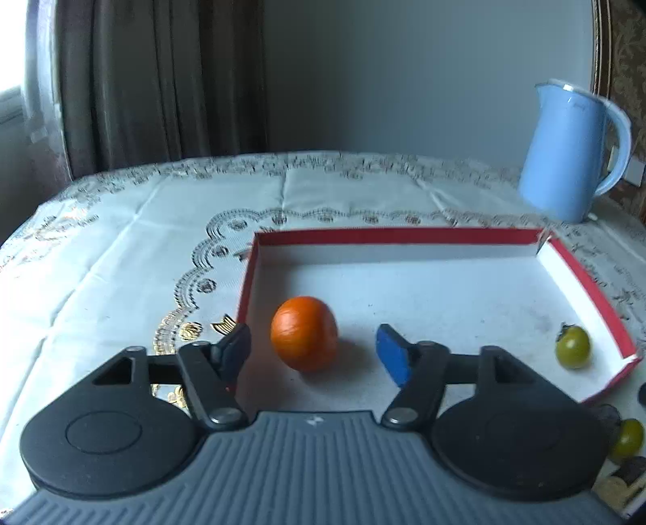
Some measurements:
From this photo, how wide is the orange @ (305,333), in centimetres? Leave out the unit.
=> 3.9
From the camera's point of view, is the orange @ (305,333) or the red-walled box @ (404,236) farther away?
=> red-walled box
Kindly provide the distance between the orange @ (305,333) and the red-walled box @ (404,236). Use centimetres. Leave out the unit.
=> 14.9
